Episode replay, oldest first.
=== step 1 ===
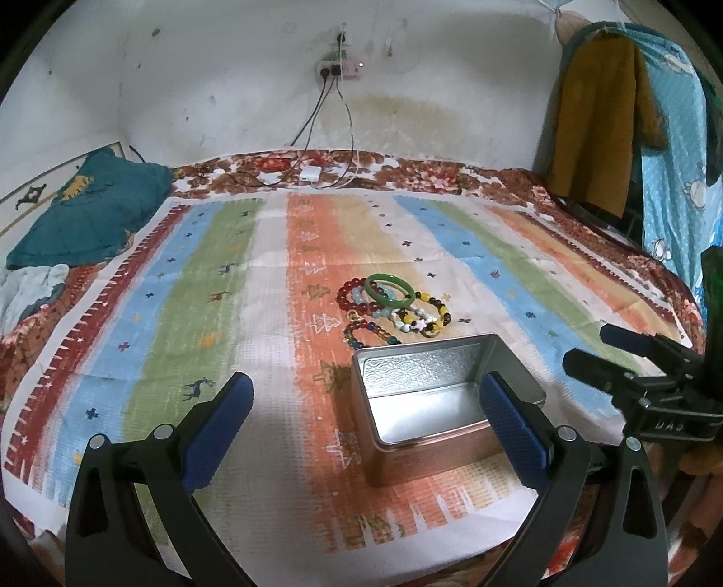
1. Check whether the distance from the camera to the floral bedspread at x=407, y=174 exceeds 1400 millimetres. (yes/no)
No.
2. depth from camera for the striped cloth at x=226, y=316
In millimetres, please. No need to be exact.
328 millimetres.
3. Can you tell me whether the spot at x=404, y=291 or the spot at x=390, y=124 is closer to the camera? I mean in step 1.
The spot at x=404, y=291.
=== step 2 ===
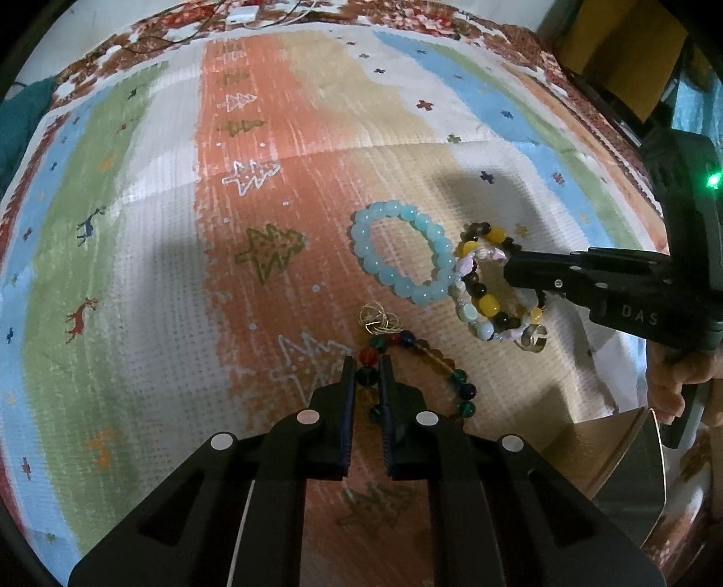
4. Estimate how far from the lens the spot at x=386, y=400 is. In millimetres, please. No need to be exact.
87 millimetres.
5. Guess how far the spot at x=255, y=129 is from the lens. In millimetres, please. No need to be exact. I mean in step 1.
910 millimetres.
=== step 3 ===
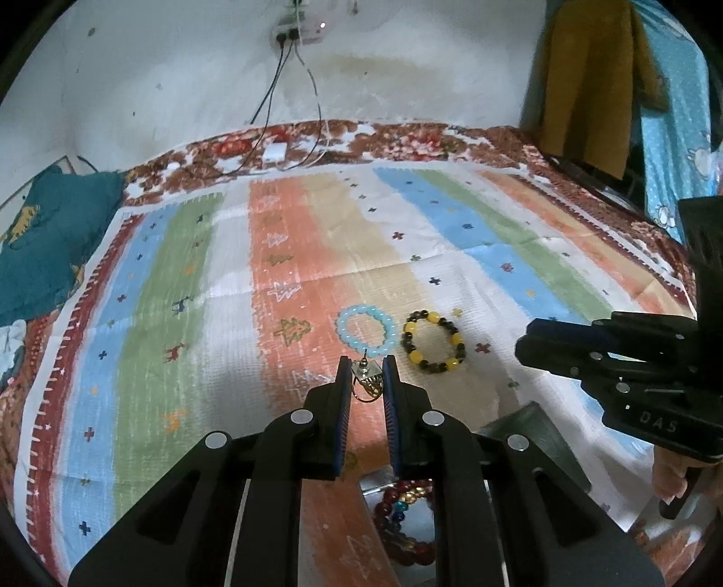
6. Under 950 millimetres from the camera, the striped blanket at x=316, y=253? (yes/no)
Yes.
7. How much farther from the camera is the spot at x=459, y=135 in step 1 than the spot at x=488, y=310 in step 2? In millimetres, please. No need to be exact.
919 millimetres.
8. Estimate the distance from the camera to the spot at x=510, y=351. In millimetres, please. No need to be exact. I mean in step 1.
226 millimetres.
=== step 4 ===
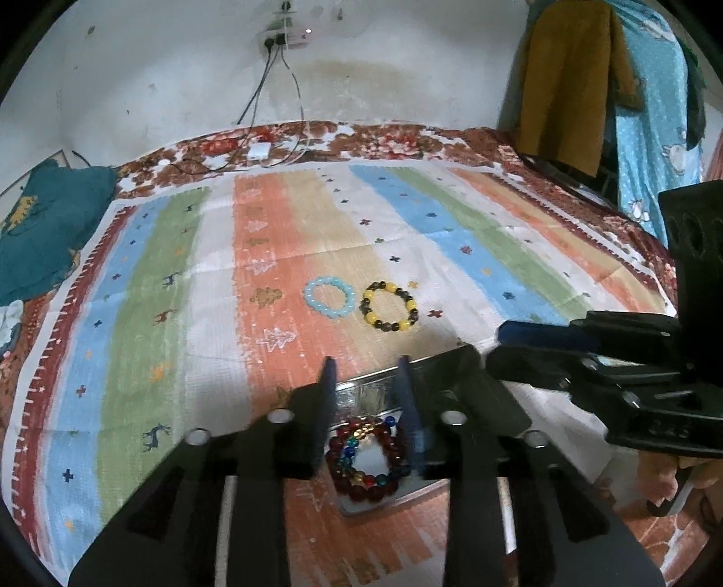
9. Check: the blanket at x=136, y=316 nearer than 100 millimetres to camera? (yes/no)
No.
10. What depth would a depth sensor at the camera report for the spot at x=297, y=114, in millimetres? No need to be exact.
880 millimetres.
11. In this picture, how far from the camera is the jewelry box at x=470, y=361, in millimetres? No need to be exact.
218 millimetres.
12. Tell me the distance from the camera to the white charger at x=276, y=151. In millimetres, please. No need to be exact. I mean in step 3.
756 millimetres.
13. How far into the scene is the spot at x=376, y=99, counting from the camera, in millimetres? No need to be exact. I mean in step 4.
931 millimetres.
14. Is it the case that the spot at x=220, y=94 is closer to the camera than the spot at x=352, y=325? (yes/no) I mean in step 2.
No.
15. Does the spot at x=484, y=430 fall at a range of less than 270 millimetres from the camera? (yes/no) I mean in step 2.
Yes.
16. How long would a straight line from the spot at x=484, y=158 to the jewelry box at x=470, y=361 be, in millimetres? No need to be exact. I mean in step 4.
1088 millimetres.
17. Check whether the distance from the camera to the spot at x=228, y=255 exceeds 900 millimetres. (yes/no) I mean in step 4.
No.
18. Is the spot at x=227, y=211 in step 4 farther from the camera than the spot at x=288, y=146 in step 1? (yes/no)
No.
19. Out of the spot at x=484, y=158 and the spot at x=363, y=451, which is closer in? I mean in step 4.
The spot at x=363, y=451.
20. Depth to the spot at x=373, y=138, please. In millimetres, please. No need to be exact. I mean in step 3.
834 millimetres.
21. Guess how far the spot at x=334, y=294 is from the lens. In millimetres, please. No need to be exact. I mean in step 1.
395 millimetres.
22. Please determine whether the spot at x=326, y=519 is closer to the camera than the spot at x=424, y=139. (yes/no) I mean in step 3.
Yes.
